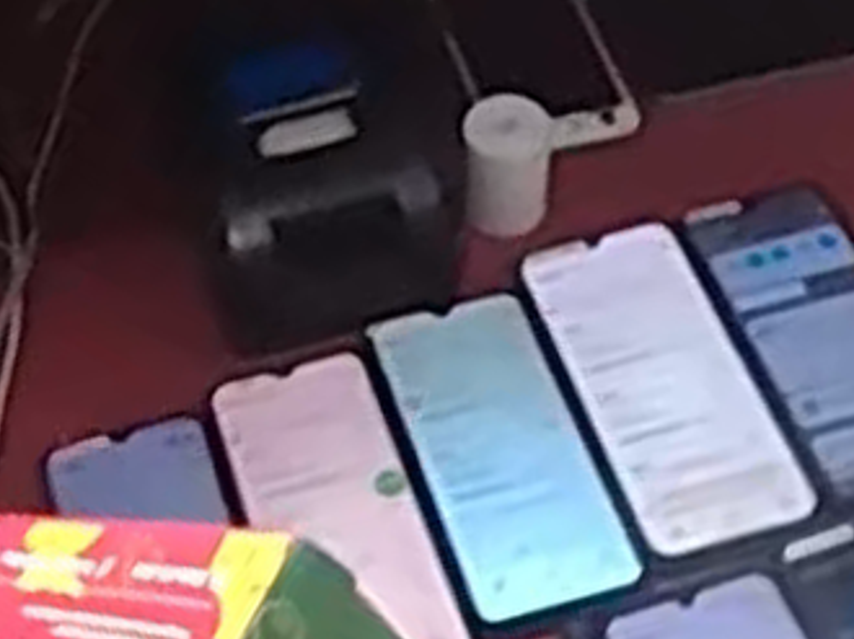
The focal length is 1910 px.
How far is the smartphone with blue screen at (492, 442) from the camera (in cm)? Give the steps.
Opposite edges: (451, 308), (572, 612)
True size: about 13.8 cm
Apparent size = sqrt((572 - 451)^2 + (612 - 308)^2) = 327 px
Distance = focal length * true size / apparent size = 1910 * 13.8 / 327 = 80.6 cm
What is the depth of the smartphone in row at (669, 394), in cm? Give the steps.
Opposite edges: (592, 242), (744, 543)
True size: about 14.5 cm
Apparent size = sqrt((744 - 592)^2 + (543 - 242)^2) = 337 px
Distance = focal length * true size / apparent size = 1910 * 14.5 / 337 = 82.2 cm
